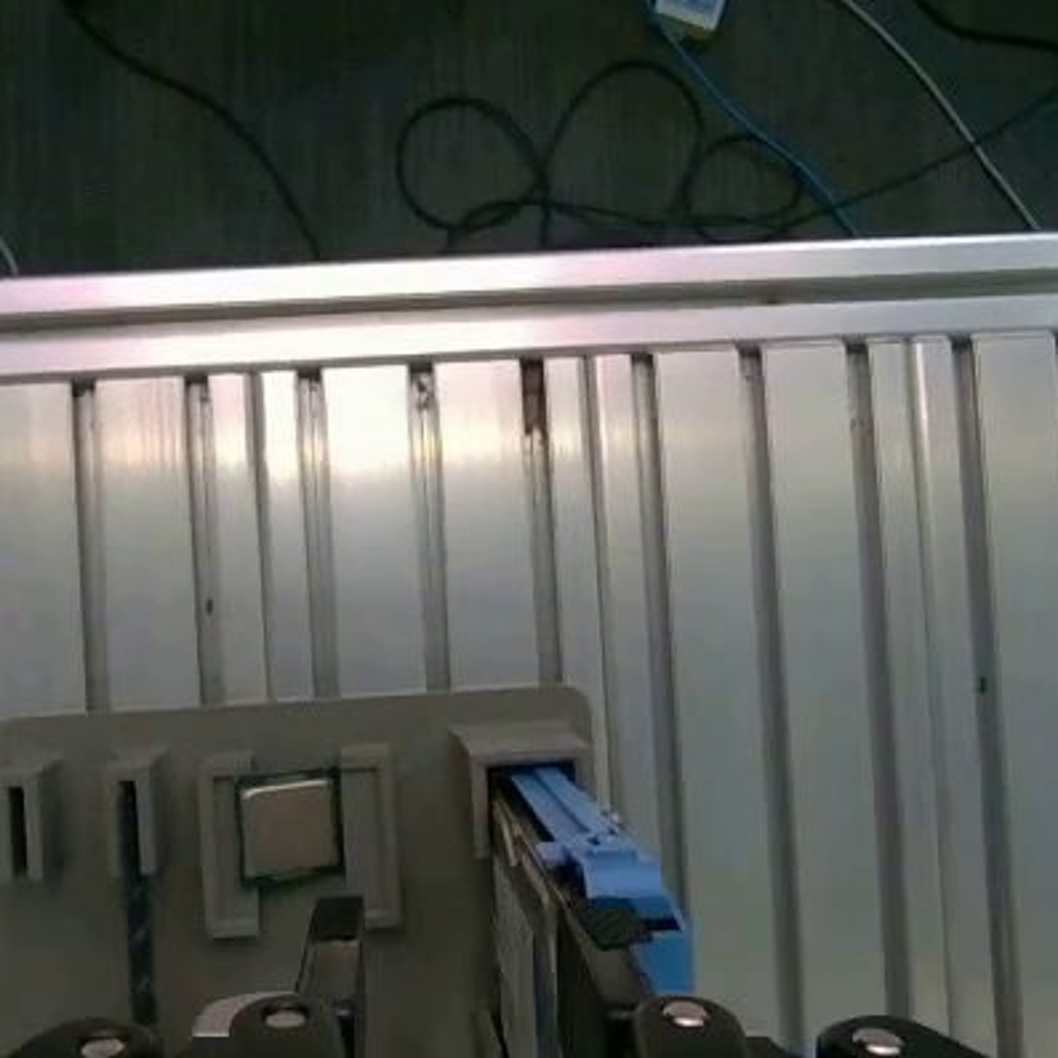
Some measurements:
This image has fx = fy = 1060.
Determine whether the processor chip @ column 278, row 824 is wider than 0.6 inches. -> Yes.
